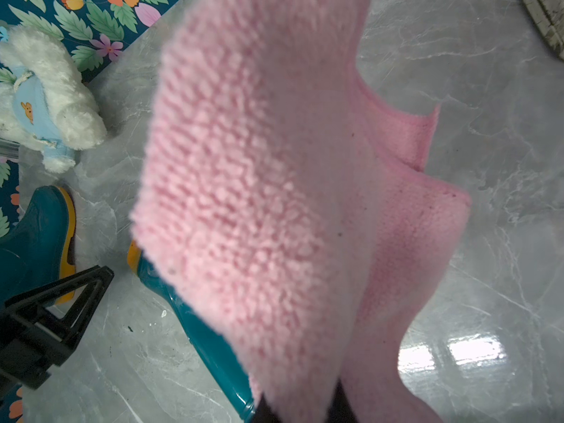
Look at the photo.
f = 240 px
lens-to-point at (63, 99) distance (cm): 45.1
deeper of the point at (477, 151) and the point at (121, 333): point at (121, 333)
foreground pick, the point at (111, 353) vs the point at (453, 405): point at (453, 405)
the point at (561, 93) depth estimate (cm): 20.1
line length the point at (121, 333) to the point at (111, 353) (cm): 4.4
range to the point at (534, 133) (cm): 20.8
